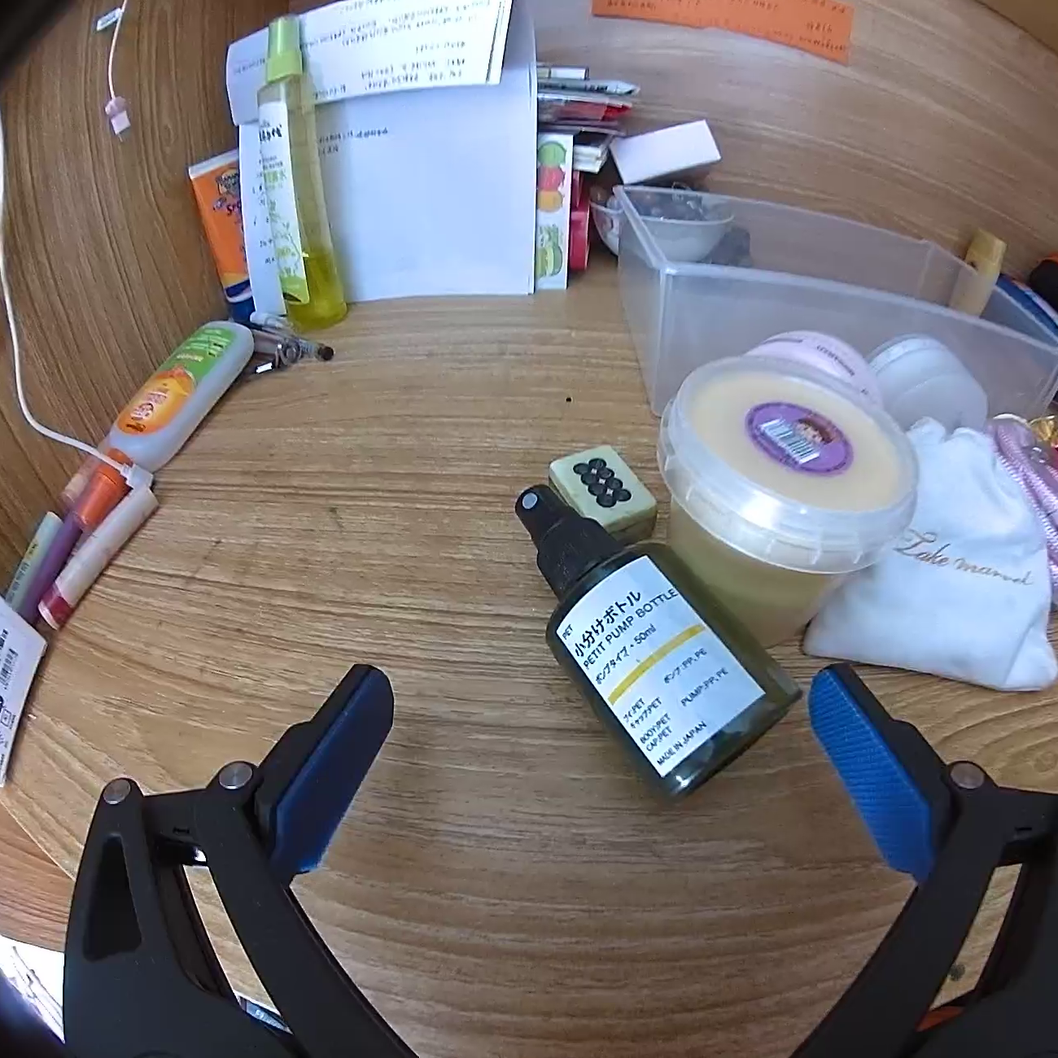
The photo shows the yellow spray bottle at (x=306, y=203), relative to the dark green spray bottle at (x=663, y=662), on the left.
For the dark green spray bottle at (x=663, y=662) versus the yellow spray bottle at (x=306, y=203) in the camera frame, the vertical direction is down.
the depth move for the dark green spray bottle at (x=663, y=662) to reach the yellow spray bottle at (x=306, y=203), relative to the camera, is farther
